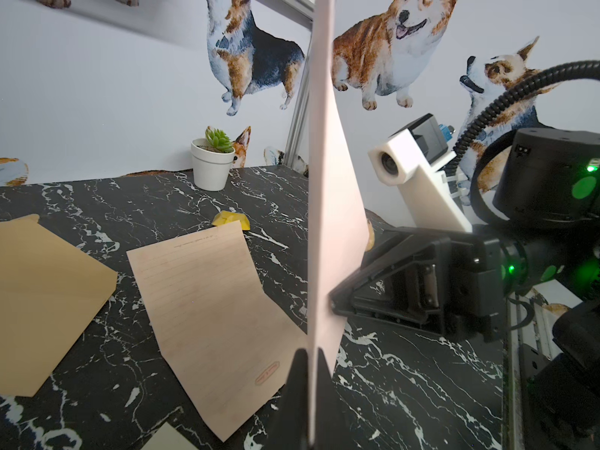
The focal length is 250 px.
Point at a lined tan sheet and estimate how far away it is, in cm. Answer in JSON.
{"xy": [208, 312], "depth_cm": 29.3}
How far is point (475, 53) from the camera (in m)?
0.544
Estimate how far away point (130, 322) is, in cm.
27.0
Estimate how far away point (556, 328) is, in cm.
30.9
